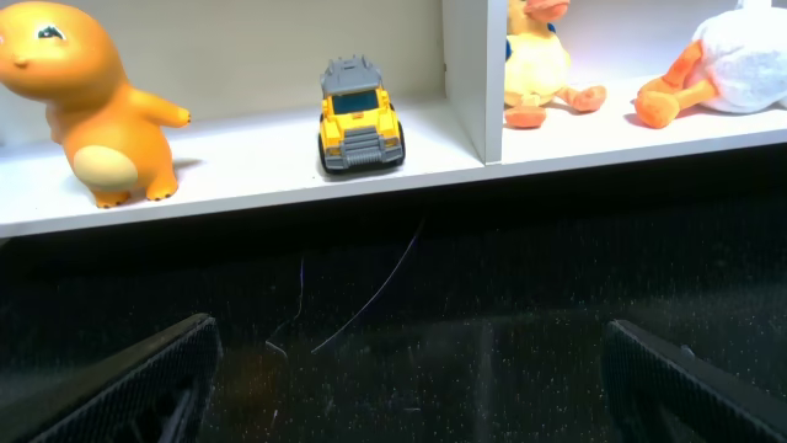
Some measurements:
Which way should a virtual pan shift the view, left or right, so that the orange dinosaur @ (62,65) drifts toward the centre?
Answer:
left
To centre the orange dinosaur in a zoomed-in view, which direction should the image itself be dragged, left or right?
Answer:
right
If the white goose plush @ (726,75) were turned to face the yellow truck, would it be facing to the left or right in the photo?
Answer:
left
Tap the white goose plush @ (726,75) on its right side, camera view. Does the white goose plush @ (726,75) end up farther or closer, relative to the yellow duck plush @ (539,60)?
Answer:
closer
